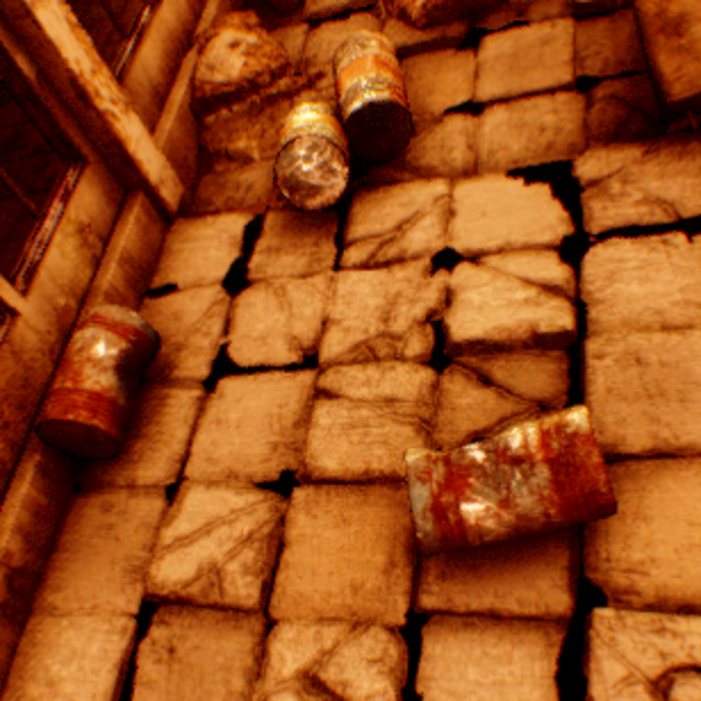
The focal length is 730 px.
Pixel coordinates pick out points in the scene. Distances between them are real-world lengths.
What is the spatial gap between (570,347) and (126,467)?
117 inches

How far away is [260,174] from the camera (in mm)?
6717

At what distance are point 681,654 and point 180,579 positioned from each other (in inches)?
105

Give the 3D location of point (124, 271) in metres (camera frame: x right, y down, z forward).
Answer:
(-1.76, -0.57, 5.81)

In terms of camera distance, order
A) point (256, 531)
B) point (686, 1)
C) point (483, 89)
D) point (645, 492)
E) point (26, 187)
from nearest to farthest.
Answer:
point (645, 492) → point (256, 531) → point (686, 1) → point (483, 89) → point (26, 187)

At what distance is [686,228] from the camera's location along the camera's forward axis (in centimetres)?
462

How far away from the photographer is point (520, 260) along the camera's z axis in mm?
4912

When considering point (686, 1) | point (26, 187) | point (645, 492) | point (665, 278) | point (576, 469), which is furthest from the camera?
point (26, 187)

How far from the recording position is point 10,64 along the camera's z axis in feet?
17.1

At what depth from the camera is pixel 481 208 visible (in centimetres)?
534

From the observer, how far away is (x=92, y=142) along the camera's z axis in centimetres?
584

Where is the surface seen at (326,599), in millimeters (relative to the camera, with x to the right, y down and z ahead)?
(-129, 1366, 3817)

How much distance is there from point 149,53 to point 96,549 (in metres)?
4.40

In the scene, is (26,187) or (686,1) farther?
(26,187)

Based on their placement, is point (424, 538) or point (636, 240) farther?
point (636, 240)

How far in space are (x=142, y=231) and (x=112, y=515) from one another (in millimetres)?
2493

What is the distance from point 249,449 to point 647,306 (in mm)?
2593

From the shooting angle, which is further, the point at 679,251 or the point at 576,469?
the point at 679,251

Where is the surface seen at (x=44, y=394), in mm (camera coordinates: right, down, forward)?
(-2094, 331, 5010)

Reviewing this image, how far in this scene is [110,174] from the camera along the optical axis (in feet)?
19.7

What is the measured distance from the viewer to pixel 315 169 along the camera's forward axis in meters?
5.40

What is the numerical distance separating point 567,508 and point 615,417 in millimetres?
902

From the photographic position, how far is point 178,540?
429 centimetres
